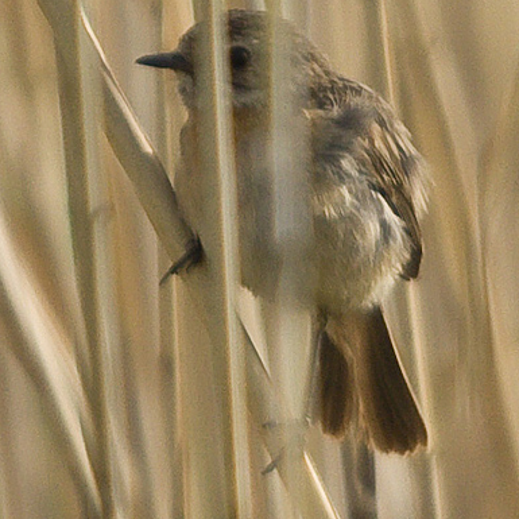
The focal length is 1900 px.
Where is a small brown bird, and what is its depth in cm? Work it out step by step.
Position in the image: (340, 213)
Edges: (247, 11), (409, 448)
Size in the image = √((409 - 247)² + (448 - 11)²) = 466 px
Actual size ≈ 11.3 cm
Depth = focal length × actual size / size in the image = 1900 × 11.3 / 466 = 46.1 cm
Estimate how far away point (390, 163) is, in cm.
47.3
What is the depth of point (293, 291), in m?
0.335
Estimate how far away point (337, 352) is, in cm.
48.9
